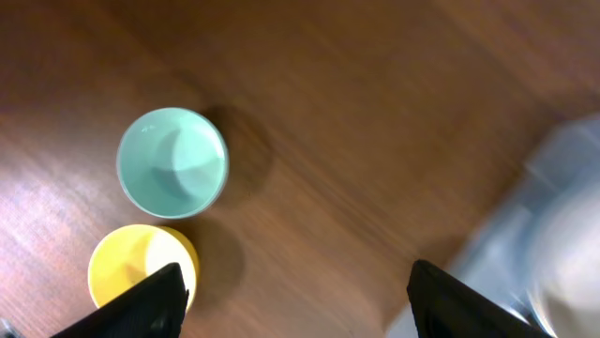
What distance is the mint green bowl at pixel x=172, y=154 from the camera at? 37.4 centimetres.
lateral offset of the mint green bowl at pixel x=172, y=154 from the gripper fingers? Around 15.9 centimetres to the left.
Tell me the distance between the camera and the yellow bowl at pixel x=141, y=247. Looks like 37.4 centimetres.
